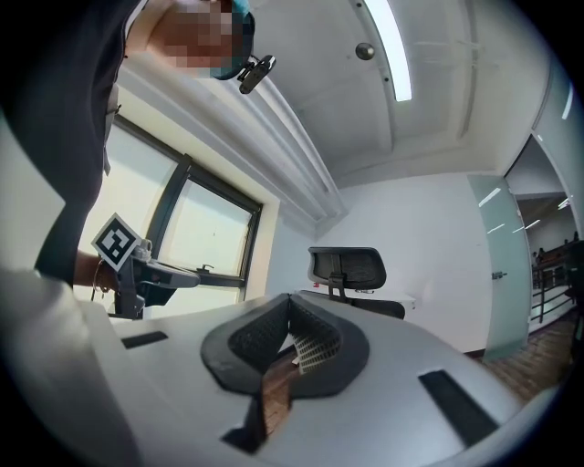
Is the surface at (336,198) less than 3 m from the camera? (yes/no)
Yes.

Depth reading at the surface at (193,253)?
It's about 0.974 m away.

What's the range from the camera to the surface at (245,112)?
Estimated at 0.733 m.

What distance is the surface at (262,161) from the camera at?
About 1.234 m from the camera.

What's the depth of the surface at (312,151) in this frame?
That's 1.046 m.

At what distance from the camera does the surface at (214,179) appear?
I'd estimate 1.125 m.

